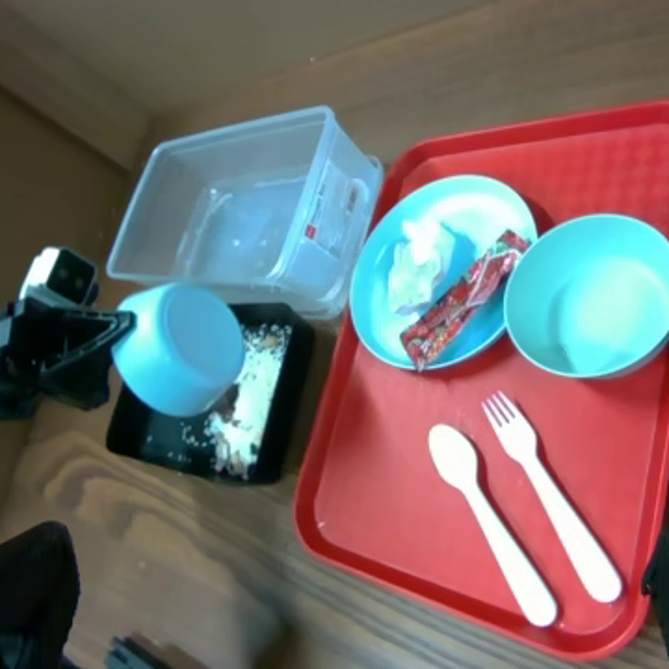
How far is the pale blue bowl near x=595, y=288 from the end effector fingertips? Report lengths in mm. Distance is 404 millimeters.
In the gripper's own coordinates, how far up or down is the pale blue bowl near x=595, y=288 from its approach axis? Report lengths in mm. It's 86 millimeters down.
